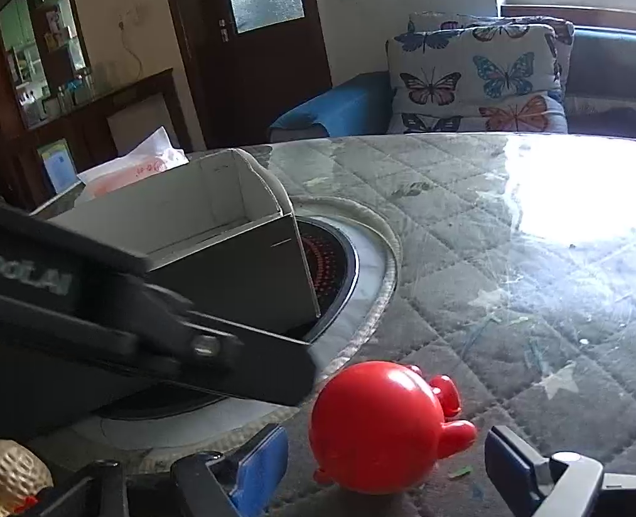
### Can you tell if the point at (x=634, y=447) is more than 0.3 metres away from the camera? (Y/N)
N

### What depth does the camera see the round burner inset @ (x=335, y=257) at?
0.343 metres

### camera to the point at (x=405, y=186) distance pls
0.419 metres

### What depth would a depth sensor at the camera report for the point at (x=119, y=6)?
2.365 metres

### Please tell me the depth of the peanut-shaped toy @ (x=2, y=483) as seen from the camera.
0.165 metres

